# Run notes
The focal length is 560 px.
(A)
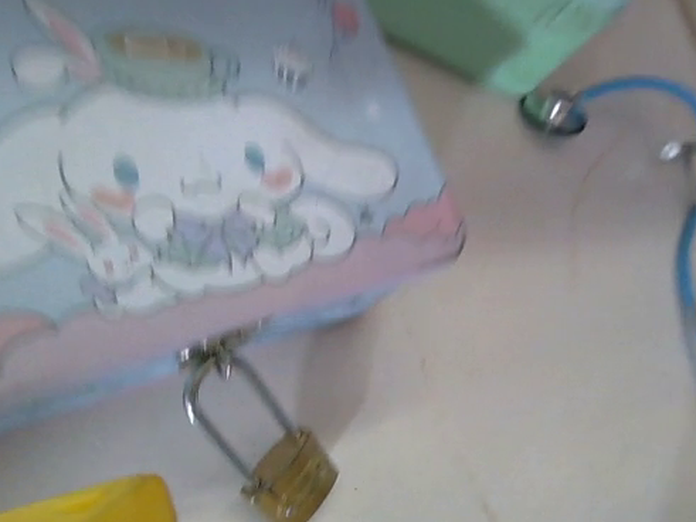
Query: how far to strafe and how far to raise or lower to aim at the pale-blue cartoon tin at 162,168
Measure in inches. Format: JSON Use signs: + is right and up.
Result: {"right_in": -2.9, "up_in": 1.5}
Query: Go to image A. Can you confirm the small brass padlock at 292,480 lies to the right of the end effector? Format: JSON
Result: {"estimate": false}
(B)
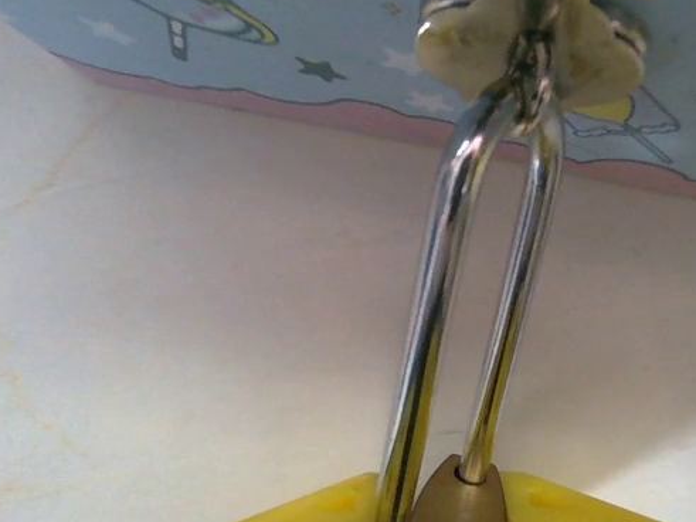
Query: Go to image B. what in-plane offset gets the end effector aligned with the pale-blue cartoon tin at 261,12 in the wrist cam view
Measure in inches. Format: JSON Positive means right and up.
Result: {"right_in": -0.8, "up_in": 2.9}
